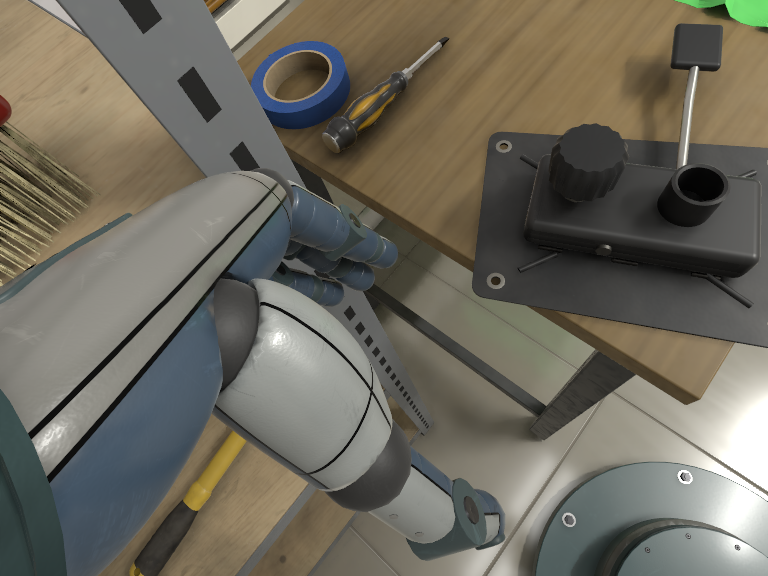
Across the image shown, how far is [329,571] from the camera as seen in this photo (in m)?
0.981

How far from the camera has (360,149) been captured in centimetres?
48.4

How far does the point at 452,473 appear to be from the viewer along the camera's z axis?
1.017 meters

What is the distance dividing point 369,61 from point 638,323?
41.3 cm

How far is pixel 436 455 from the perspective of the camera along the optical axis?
3.407 feet

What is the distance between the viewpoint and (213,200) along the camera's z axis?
0.096 metres

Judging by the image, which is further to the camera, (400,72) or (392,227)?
(392,227)

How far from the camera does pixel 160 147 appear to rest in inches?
9.31

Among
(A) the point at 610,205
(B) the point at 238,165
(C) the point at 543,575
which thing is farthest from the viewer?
(C) the point at 543,575

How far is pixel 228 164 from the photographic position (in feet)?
0.639

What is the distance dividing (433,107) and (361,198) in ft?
0.426

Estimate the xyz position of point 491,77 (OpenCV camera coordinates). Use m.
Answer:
(0.118, -0.231, 0.493)

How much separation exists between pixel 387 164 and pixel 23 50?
298 mm

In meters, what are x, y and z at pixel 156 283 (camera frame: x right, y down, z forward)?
(-0.035, -0.001, 0.070)

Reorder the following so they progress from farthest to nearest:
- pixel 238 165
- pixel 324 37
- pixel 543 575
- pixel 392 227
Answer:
pixel 392 227 → pixel 543 575 → pixel 324 37 → pixel 238 165

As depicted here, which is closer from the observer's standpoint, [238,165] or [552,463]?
[238,165]

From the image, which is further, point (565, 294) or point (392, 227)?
point (392, 227)

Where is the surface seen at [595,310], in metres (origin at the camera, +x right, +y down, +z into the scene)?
(0.172, 0.018, 0.367)

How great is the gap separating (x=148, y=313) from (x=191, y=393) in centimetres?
1.3

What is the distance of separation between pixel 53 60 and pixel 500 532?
362mm

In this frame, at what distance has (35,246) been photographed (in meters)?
0.218

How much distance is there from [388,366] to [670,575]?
2.176ft

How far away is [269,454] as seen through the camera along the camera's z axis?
0.296ft
